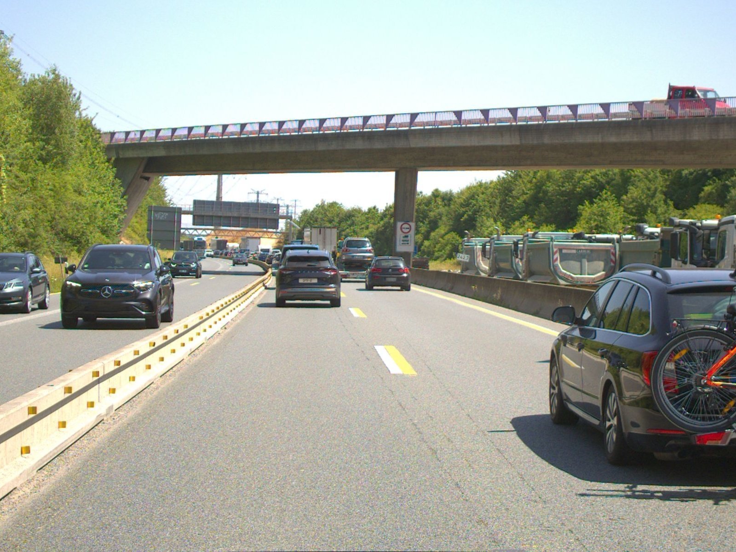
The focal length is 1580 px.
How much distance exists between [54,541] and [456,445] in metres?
4.92

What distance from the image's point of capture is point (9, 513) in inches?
355

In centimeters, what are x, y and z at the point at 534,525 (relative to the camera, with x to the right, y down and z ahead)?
(95, 142, 904)

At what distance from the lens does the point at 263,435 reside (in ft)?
42.8

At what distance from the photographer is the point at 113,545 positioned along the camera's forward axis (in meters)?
8.13

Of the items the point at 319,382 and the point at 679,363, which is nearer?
the point at 679,363

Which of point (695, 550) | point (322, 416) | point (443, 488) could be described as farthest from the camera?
point (322, 416)

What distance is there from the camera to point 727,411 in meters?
9.83

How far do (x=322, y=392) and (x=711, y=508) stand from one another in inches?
307

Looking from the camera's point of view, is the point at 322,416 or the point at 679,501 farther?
the point at 322,416

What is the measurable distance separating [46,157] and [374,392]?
59.2 m

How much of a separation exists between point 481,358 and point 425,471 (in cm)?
1207

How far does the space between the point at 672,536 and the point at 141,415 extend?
6938 mm

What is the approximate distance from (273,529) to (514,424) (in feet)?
19.5

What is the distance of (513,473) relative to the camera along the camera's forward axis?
10915 mm

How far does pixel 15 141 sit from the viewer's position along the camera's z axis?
6707 cm

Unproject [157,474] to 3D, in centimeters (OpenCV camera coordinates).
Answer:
(-144, 134, 1072)

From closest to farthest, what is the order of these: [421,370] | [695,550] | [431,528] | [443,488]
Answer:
[695,550], [431,528], [443,488], [421,370]

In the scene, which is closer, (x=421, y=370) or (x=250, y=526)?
(x=250, y=526)

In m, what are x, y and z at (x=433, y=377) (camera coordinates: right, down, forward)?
(0.80, 1.23, 19.17)

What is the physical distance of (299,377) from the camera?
1888 centimetres

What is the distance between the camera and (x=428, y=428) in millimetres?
13797

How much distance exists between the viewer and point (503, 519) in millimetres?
9101
